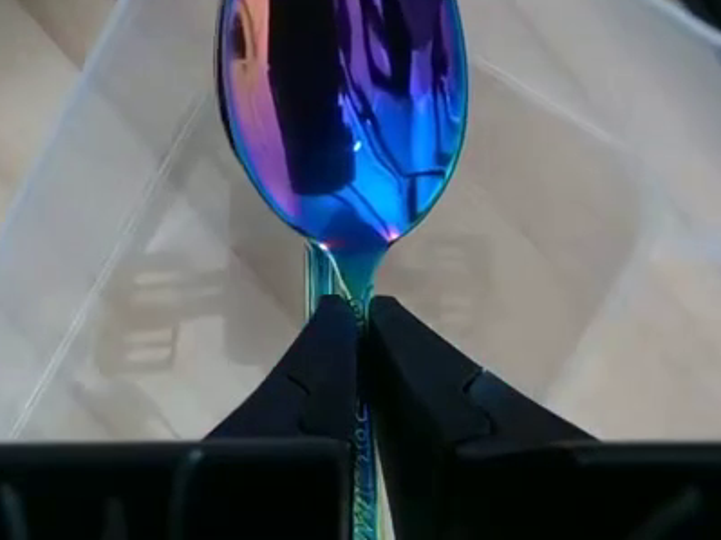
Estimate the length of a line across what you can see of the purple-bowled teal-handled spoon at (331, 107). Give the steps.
Actual size ≈ 4.6 cm
Edges: (221, 107), (467, 107)
Apparent size = 467 − 221 = 246 px
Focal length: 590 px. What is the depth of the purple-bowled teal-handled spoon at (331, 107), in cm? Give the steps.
Depth = focal length × actual size / apparent size = 590 × 4.6 / 246 = 11.0 cm
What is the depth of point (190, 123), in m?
0.152
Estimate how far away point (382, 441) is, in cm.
8.9
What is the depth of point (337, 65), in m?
0.104
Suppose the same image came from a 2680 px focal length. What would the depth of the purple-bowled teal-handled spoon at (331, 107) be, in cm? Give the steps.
Depth = focal length × actual size / apparent size = 2680 × 4.6 / 246 = 50.1 cm
